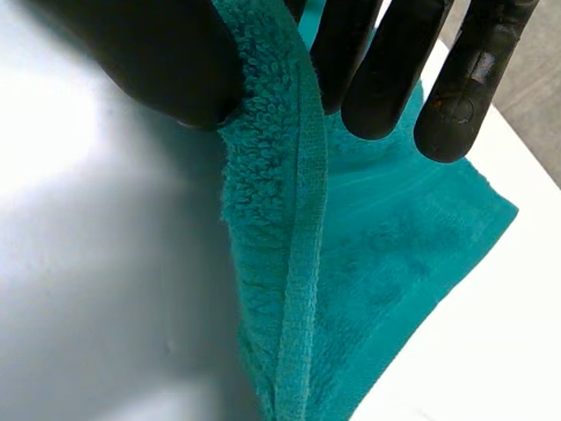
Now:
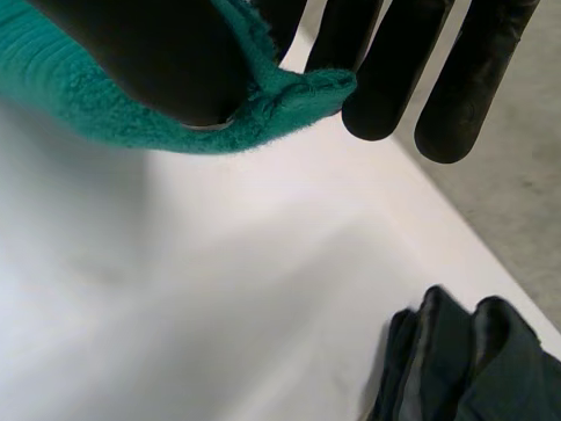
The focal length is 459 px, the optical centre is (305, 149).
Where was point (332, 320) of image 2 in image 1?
out of view
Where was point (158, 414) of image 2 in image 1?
out of view
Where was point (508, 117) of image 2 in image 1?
out of view
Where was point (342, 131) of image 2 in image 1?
out of view
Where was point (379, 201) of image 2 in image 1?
out of view
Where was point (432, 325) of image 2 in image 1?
out of view
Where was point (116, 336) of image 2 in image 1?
out of view
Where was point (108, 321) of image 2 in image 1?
out of view
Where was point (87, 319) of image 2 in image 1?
out of view
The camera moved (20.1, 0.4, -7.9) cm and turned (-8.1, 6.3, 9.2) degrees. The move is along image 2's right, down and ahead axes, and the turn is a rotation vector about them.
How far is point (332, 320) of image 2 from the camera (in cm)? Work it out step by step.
In image 1: out of view, so can't triangulate
Depth ≈ 40.7 cm
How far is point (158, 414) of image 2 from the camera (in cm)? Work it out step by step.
In image 1: out of view, so can't triangulate
Depth ≈ 28.3 cm
